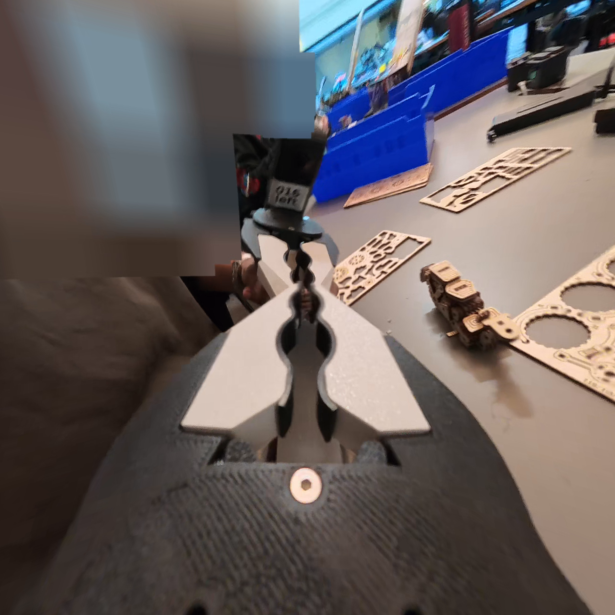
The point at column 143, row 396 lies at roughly 227 mm from the camera.
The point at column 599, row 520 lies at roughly 118 mm from the camera.
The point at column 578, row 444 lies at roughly 139 mm from the camera.
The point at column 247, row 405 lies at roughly 69 mm from the camera.
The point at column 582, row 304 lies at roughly 191 mm from the camera.
